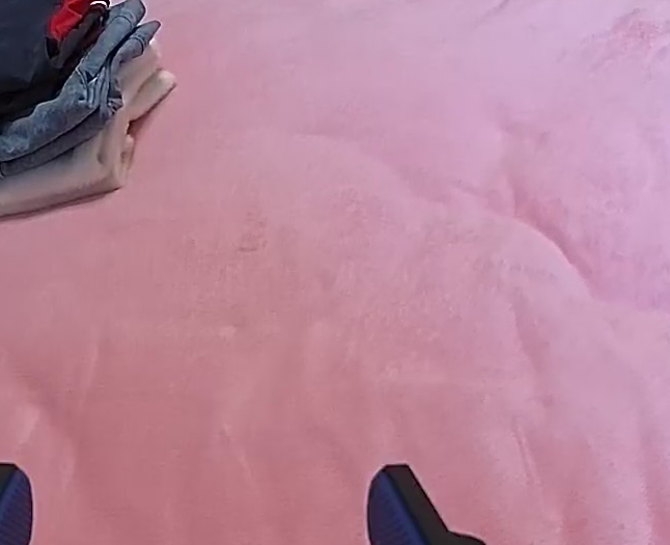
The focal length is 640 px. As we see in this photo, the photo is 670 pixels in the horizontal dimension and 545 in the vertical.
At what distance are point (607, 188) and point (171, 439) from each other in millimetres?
376

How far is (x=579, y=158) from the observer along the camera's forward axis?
0.509 metres

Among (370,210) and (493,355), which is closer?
(493,355)

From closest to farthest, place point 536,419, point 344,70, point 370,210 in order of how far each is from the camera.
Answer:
point 536,419 → point 370,210 → point 344,70

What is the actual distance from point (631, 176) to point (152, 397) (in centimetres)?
40.5

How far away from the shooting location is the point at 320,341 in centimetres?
38.7

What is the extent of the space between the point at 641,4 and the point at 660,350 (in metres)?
0.606

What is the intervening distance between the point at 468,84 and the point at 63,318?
1.443 ft

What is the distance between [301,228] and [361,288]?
0.078 meters

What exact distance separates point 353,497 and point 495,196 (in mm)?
272

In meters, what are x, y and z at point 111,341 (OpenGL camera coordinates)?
(-0.147, -0.045, -0.402)

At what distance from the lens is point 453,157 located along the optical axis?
0.527 m

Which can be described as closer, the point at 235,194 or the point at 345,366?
the point at 345,366

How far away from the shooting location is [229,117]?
618 millimetres

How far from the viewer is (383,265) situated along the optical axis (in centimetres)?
43.4

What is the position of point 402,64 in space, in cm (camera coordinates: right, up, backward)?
(7.9, 22.0, -65.9)

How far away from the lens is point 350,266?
435 mm

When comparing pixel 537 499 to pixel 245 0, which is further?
pixel 245 0

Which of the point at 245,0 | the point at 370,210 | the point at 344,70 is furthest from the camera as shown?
the point at 245,0

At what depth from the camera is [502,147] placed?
0.532m

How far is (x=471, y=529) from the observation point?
0.288m

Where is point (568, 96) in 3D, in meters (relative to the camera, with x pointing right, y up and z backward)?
(0.236, 0.171, -0.583)

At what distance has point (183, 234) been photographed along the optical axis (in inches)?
18.91
